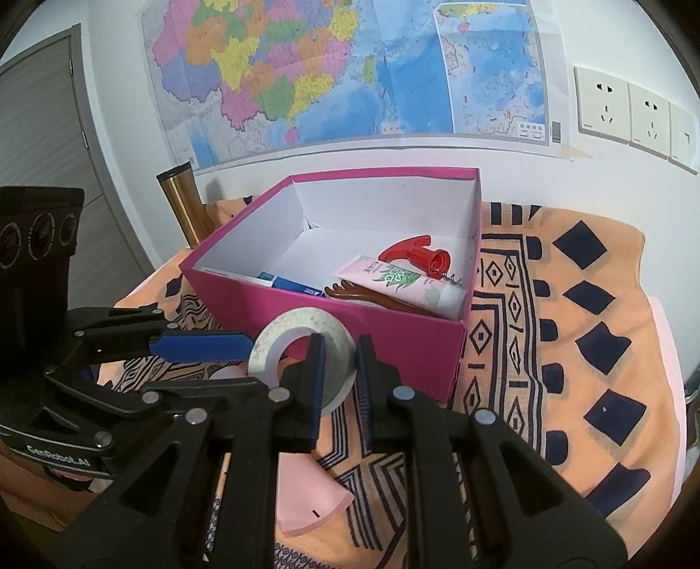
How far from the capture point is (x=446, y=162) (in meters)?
0.326

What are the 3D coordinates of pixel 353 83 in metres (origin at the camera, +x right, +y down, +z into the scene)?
(0.020, -0.274, 0.314)

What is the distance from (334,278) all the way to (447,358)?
21.6cm

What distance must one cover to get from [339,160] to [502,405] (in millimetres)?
401

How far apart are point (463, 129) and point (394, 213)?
156 mm

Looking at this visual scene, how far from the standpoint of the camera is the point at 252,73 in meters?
0.368

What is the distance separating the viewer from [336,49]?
28.7 centimetres

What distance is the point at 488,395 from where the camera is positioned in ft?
0.593

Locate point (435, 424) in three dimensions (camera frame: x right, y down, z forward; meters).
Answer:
(0.027, 0.041, 0.063)

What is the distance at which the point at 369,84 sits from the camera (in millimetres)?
305

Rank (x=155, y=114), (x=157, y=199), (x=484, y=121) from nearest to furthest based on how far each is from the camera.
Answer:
(x=484, y=121)
(x=155, y=114)
(x=157, y=199)

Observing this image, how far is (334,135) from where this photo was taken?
385 millimetres

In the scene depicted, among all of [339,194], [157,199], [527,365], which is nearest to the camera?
[527,365]

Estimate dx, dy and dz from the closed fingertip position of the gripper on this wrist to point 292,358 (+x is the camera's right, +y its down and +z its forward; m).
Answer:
(-0.049, 0.049, 0.138)

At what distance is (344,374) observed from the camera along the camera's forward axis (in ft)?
0.388

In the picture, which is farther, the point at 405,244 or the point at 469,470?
the point at 405,244

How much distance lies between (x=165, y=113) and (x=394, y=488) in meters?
0.911

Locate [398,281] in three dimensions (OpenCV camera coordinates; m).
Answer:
(0.059, 0.006, 0.268)

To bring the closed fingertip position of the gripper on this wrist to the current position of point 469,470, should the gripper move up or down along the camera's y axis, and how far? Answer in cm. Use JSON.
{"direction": "down", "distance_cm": 1.8}

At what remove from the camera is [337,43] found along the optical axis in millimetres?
280

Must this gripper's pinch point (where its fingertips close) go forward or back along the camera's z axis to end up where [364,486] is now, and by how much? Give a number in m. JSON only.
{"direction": "forward", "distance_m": 0.020}

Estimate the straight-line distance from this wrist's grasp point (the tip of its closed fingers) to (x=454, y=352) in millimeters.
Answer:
69

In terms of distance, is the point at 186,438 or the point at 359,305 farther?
the point at 359,305

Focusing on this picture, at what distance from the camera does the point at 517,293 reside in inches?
10.16

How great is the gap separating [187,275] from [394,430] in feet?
0.891

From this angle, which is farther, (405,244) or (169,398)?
(405,244)

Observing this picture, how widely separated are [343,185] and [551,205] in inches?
11.90
